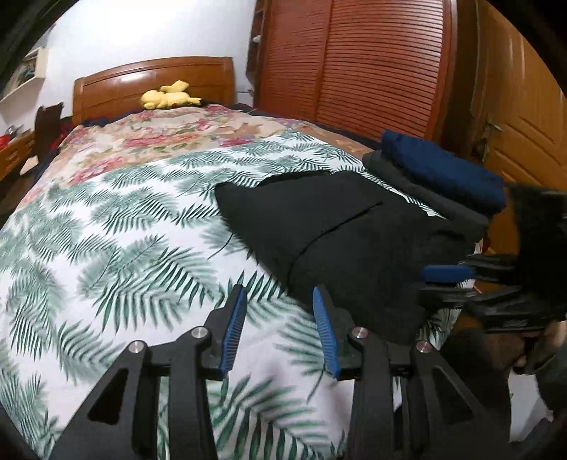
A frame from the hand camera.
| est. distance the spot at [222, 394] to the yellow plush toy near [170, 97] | 1805 millimetres |
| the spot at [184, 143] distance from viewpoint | 727 millimetres |
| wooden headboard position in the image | [153, 82] |
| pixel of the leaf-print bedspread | [124, 229] |
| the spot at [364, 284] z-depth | 183 millimetres |
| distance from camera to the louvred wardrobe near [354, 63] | 771 millimetres |
